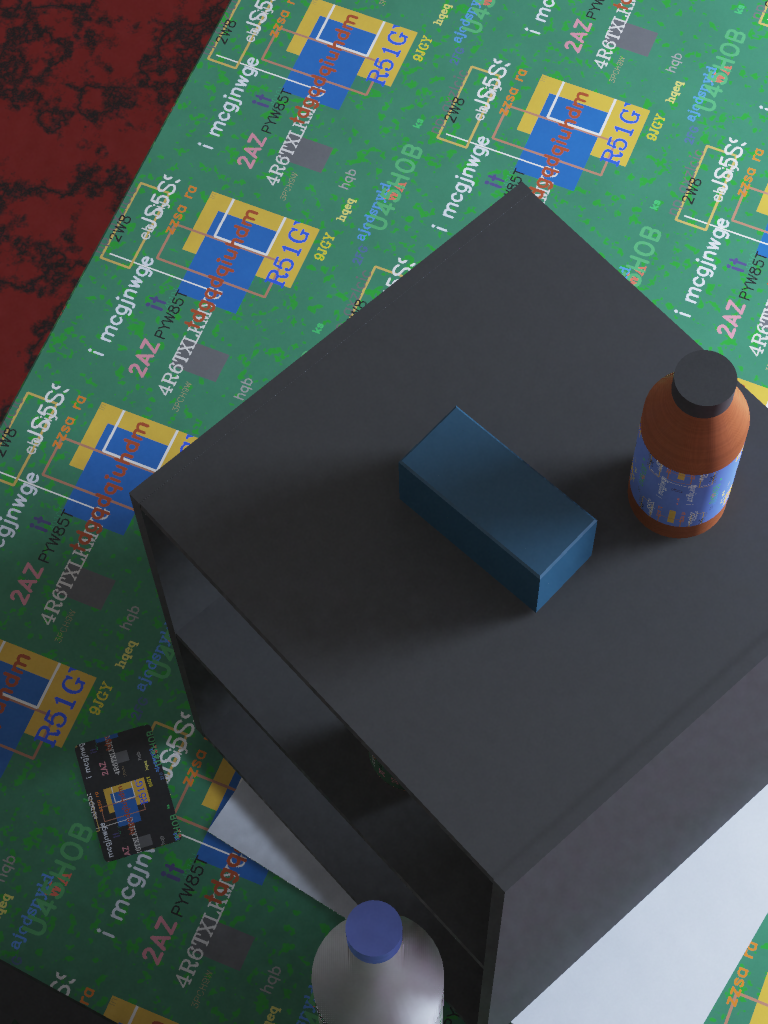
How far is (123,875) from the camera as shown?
4.953 ft

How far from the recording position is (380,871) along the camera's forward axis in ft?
4.91

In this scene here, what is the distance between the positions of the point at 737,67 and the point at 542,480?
73.3 centimetres

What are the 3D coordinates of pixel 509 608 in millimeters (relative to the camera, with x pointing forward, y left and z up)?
(1165, -65, -50)

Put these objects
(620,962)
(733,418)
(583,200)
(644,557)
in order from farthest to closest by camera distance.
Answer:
(583,200) → (620,962) → (644,557) → (733,418)

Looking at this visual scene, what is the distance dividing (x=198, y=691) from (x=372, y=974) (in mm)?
306

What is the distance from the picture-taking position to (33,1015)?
1.46 m

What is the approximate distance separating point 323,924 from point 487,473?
0.47 metres

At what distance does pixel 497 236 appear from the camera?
49.42 inches

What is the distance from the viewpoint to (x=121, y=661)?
1572 mm

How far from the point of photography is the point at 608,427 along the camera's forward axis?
3.957 ft

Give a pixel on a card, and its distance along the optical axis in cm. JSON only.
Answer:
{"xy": [128, 793], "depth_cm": 153.2}

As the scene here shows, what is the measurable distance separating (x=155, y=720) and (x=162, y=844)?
0.290 ft

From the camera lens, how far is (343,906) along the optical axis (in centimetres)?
149.7

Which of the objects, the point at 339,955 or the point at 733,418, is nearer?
the point at 733,418

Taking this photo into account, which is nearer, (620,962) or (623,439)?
(623,439)

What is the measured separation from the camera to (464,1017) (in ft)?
4.78

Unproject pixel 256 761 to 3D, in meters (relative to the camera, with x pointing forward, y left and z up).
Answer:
(1.530, 0.086, -0.169)
